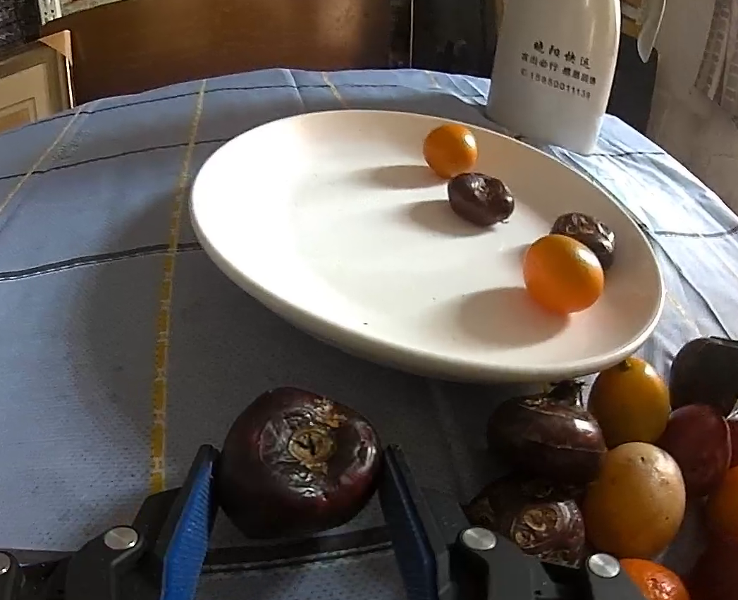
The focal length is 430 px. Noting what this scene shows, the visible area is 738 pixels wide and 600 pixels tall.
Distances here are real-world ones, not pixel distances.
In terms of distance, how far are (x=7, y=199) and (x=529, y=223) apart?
0.39m

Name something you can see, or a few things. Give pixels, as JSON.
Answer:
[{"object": "white plate", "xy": [275, 280]}, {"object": "water chestnut", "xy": [300, 457]}]

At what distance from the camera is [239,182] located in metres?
0.23

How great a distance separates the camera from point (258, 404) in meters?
0.11

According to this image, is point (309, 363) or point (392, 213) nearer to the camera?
point (309, 363)

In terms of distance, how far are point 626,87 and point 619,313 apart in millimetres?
1505

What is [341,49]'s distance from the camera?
1.00m

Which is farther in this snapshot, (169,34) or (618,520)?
(169,34)

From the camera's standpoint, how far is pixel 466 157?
0.919 feet

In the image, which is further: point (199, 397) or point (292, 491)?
point (199, 397)

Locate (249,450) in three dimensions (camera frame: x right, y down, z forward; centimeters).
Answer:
(-2.9, 3.7, 9.9)

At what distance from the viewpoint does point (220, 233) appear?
17.6cm

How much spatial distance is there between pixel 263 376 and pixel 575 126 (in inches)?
16.63

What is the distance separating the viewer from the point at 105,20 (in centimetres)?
75.5

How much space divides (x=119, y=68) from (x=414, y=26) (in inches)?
29.93

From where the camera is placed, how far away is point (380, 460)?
109 mm

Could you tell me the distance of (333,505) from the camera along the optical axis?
95 mm

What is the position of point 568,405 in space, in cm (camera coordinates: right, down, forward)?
(6.5, 3.1, 12.5)
